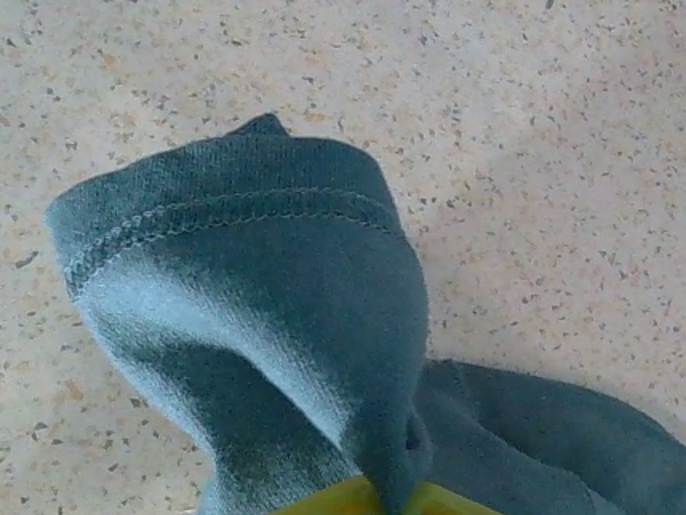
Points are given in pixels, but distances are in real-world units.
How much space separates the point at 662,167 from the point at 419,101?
0.432ft

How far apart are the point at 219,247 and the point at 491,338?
17.8cm

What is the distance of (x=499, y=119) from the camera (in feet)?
0.88

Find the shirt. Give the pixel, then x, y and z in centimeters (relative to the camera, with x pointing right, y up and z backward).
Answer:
[272, 319], at (-1.1, -1.0, -9.9)

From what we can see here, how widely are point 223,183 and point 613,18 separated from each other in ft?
0.85

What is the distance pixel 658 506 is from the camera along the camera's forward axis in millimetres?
257

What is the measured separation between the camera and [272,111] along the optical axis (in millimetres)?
238

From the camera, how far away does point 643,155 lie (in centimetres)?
29.3

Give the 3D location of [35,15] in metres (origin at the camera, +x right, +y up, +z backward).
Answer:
(-0.102, 0.080, -0.216)

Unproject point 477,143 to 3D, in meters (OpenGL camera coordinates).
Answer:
(0.057, 0.048, -0.265)

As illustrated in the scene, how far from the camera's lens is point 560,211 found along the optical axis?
0.901 ft

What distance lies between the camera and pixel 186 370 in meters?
0.11

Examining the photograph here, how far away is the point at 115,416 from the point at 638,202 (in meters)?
0.24

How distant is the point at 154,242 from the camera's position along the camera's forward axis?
0.348 ft

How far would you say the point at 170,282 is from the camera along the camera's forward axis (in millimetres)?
104

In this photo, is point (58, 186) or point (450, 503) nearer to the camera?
point (450, 503)

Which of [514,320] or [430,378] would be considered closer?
[430,378]
